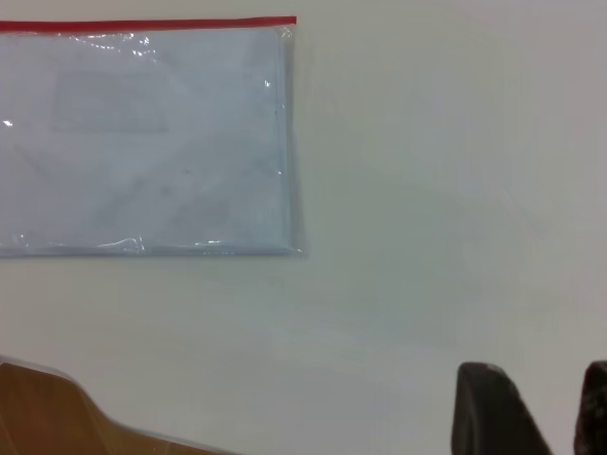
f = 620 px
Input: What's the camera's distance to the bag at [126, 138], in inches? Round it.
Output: 21 inches
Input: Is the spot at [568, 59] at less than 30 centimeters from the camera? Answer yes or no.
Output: No
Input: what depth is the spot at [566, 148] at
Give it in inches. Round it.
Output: 23 inches
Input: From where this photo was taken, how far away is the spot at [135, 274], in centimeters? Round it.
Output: 47 centimeters
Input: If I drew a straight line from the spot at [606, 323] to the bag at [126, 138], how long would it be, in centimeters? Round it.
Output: 41 centimeters
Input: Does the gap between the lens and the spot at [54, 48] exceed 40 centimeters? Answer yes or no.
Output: Yes
